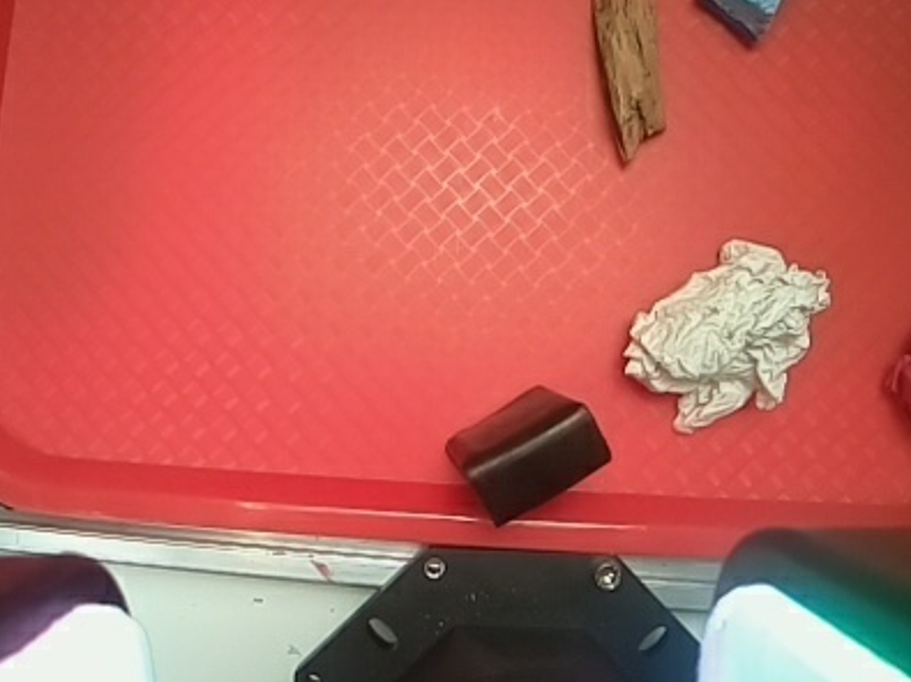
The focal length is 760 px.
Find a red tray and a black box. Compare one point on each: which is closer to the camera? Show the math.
Red tray: pixel (162, 226), depth: about 28.6 cm
Black box: pixel (526, 455), depth: about 22.9 cm
Depths: 22.9 < 28.6
Answer: black box
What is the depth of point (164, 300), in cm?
28.5
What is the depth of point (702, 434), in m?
0.28
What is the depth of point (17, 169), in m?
0.29
